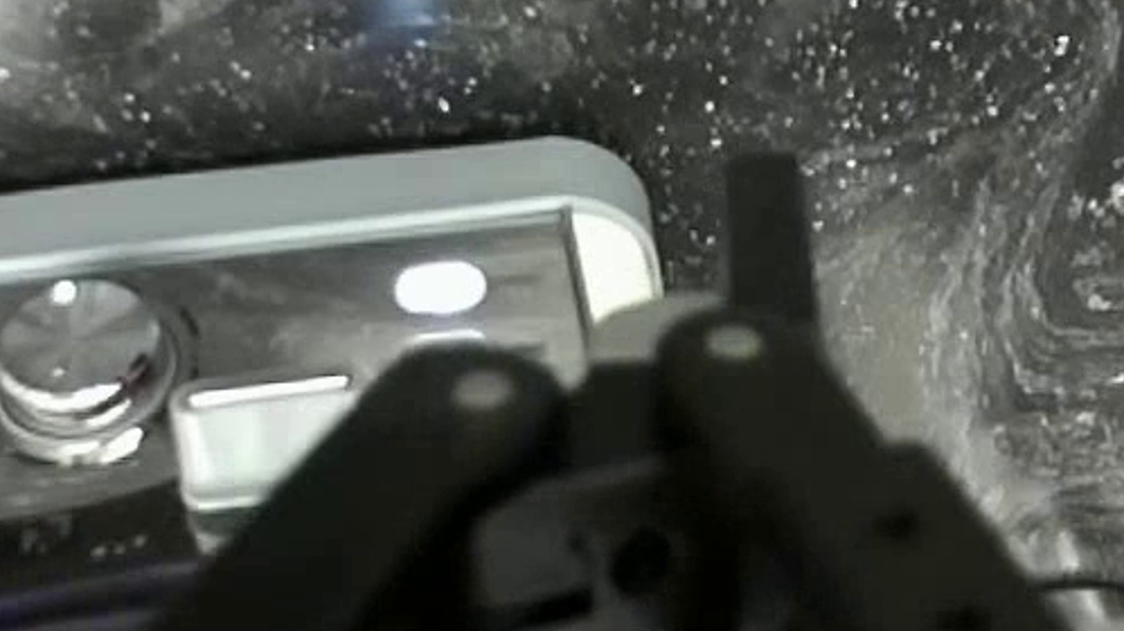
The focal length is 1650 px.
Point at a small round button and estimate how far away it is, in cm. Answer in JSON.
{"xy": [77, 359], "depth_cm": 28.9}
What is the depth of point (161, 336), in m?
0.29
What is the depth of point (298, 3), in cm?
31.5
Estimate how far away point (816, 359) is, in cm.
12.6
